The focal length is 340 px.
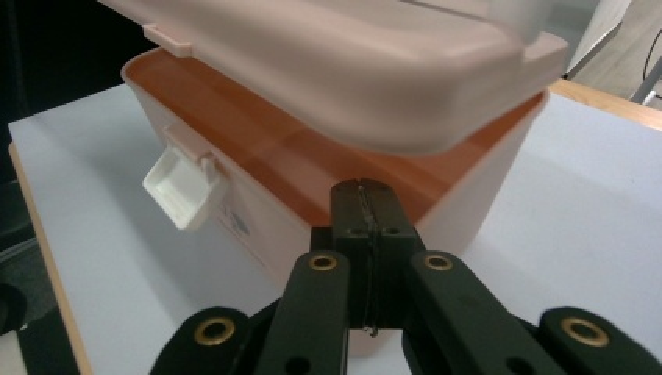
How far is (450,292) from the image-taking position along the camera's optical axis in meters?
0.061

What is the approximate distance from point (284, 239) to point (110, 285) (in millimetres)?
178

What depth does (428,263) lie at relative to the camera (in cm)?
7.0

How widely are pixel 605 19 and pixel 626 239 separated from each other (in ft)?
5.985

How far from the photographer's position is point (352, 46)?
2.92 inches

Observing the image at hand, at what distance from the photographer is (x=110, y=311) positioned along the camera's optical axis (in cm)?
23.7

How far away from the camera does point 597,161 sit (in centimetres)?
31.6

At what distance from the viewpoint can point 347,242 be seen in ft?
0.258

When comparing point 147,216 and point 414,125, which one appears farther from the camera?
point 147,216

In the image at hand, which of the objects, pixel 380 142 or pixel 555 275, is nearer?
pixel 380 142

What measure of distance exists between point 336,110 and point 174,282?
0.224 meters

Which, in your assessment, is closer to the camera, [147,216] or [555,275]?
[555,275]

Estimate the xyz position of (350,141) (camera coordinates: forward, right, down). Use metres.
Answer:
(0.081, 0.005, -0.011)

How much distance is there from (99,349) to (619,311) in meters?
0.340

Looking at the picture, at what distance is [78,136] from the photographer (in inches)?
14.96

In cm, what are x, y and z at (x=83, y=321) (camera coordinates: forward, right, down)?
(23.3, -17.1, 9.3)

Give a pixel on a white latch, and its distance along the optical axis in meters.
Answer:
(183, 188), 0.170 meters

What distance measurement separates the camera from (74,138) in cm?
37.9
